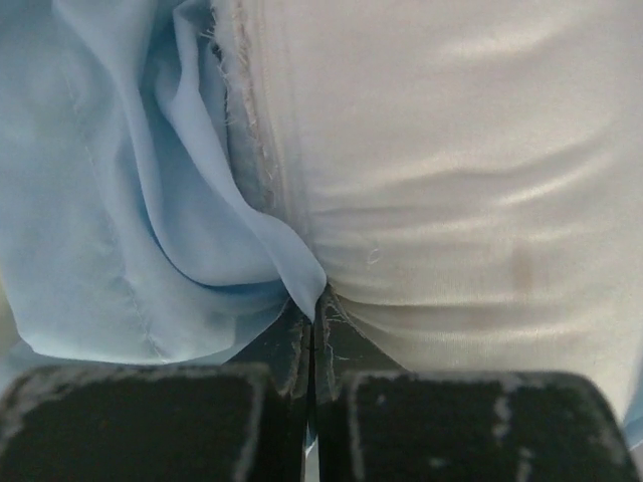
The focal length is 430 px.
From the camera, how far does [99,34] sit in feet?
0.386

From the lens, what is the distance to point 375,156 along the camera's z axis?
13.8cm

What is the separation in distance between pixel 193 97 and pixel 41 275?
0.072 m

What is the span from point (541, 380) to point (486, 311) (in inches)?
5.14

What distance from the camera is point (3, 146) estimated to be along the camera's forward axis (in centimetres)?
12.7

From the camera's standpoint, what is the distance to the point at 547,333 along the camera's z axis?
0.169 m

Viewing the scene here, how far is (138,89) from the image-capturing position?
4.91 inches

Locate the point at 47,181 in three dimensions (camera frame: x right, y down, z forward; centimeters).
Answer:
(-8.3, -1.8, 13.0)

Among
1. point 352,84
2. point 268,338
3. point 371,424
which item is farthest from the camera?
point 352,84

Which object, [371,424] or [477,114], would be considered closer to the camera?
[371,424]

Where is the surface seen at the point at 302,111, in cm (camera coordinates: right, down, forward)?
(-0.6, -3.9, 13.1)

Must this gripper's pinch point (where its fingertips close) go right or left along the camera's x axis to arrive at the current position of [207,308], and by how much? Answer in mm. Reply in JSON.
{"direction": "left", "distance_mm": 33}

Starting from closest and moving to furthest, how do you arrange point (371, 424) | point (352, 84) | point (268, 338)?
1. point (371, 424)
2. point (268, 338)
3. point (352, 84)

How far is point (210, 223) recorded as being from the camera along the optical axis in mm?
131

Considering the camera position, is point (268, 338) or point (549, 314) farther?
point (549, 314)

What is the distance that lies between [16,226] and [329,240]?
96 millimetres

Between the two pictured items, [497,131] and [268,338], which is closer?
[268,338]

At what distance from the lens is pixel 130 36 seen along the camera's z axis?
0.120m

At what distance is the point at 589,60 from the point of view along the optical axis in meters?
0.155

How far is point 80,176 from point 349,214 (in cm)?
8.4

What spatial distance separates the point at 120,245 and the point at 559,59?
0.161 m

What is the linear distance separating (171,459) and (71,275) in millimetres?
123

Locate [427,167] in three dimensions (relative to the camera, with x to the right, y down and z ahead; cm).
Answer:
(3.5, -2.4, 14.3)

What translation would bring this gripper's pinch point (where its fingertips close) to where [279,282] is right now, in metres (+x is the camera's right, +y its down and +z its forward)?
(-0.010, -0.005, -0.011)

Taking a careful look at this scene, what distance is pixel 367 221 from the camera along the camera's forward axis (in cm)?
14.1

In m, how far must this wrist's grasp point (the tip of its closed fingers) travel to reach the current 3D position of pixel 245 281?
0.026
